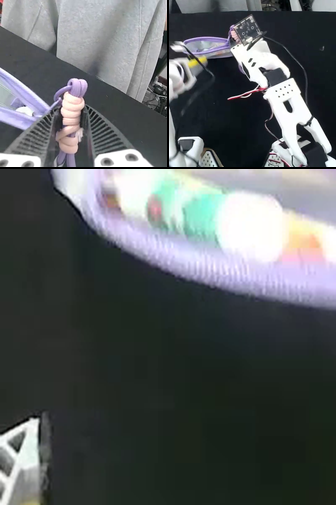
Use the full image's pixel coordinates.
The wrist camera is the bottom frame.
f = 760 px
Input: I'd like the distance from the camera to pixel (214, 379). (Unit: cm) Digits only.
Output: 38.6
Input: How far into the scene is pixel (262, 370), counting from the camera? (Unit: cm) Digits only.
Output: 39.2
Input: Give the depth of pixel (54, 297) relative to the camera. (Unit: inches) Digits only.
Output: 15.4
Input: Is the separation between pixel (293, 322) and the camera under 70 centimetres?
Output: yes
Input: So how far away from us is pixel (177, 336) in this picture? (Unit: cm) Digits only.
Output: 39.3
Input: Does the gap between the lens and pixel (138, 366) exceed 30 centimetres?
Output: yes
